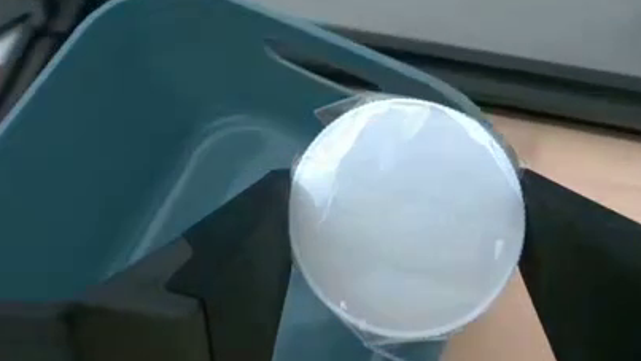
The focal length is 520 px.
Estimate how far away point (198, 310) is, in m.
0.06
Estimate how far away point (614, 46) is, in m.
1.11
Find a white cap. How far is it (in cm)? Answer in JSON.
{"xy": [407, 213], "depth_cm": 10.3}
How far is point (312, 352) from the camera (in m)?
0.19
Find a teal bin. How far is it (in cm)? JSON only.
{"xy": [164, 110], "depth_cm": 20.6}
